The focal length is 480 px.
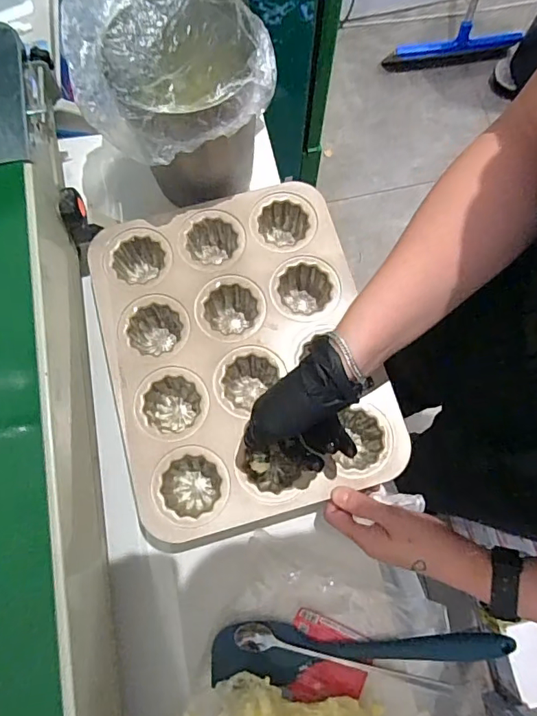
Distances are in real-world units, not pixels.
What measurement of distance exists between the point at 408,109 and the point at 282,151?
2.152ft

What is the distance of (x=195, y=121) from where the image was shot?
0.404m

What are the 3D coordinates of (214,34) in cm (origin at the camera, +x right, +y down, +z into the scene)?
(-4.6, -27.8, 41.0)

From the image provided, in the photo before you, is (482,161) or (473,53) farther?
(473,53)

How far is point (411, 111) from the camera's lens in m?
1.453

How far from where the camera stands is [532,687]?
1.008m

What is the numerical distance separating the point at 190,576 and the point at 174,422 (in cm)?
14.8

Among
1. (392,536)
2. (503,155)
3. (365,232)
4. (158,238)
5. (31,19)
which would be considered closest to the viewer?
(503,155)

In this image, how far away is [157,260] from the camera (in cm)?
54.4

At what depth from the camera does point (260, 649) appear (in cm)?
42.7

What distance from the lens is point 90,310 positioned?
55.1cm

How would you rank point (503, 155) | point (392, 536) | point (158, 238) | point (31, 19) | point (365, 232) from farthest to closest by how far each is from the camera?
point (365, 232) → point (31, 19) → point (158, 238) → point (392, 536) → point (503, 155)

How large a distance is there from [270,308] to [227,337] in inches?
2.03

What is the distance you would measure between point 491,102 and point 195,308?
1.418 meters

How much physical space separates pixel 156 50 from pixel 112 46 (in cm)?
3.7

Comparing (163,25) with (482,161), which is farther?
(163,25)

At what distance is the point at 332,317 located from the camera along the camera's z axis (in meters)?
0.475

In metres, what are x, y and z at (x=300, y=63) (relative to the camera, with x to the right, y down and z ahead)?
(0.057, -0.521, 0.845)

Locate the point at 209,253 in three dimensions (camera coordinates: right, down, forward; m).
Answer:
(-0.067, -0.119, 0.543)

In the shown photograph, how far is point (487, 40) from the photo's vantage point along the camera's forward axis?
1.405 metres

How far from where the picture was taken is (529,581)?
35.5 centimetres

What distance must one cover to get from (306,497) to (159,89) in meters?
0.379

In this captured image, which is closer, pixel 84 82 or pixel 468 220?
pixel 468 220
